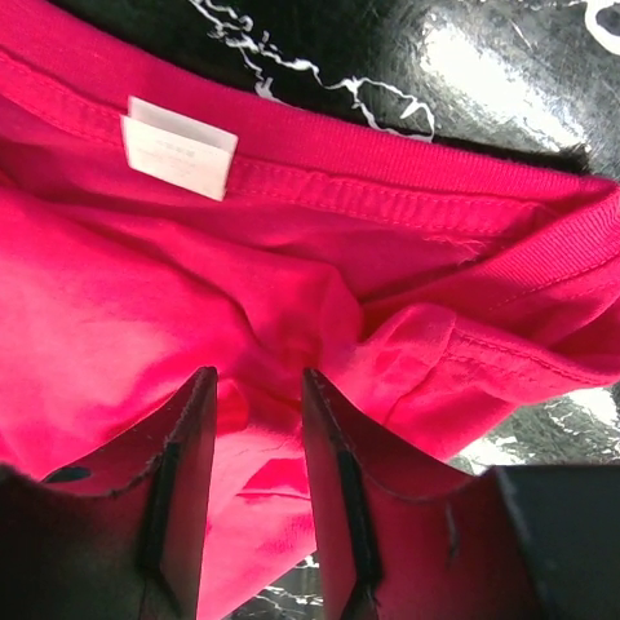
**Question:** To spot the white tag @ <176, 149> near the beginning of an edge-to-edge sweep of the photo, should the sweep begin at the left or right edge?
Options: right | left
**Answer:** left

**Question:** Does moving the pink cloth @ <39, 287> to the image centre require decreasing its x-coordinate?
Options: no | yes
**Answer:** no

